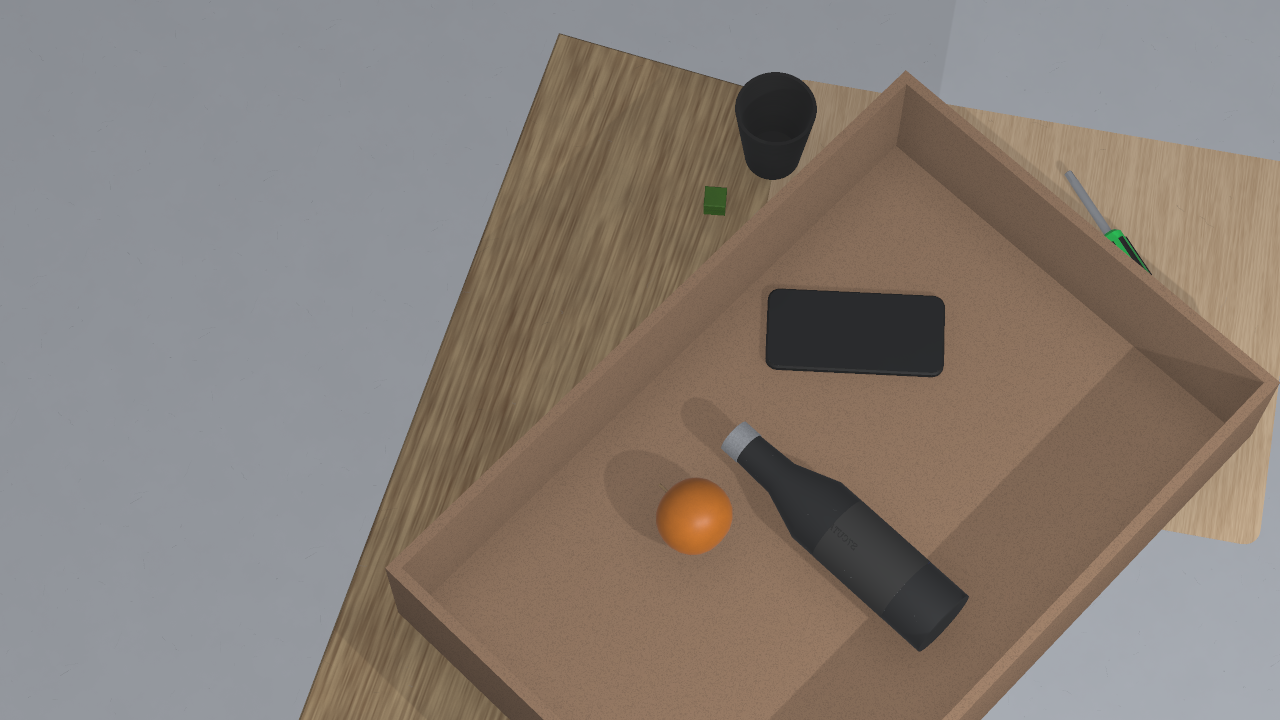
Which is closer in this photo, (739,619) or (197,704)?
(739,619)

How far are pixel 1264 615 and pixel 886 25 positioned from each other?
0.817m

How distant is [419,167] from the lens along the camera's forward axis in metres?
3.333

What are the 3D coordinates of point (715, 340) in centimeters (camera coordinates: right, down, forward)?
(6.4, -1.6, 243.8)

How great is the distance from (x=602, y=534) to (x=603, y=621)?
74 millimetres

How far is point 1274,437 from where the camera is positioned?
3.202 meters

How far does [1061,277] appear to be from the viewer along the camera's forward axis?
244.2 centimetres

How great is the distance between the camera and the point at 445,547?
2297mm

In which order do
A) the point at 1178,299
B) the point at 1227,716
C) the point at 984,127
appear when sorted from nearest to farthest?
the point at 1178,299, the point at 984,127, the point at 1227,716

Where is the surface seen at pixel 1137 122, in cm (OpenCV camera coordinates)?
(57.5, -27.4, 334.7)

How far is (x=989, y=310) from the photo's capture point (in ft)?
8.026

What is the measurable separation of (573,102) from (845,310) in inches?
12.10

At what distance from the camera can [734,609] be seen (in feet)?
7.714

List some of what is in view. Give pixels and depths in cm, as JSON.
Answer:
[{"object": "cube", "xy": [715, 200], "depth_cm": 246.9}, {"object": "cup", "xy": [774, 123], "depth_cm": 249.9}]

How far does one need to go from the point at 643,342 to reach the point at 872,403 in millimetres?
217

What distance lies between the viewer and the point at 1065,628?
7.653 ft

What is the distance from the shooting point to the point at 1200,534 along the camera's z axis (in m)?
2.375

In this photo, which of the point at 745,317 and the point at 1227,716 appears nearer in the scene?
the point at 745,317
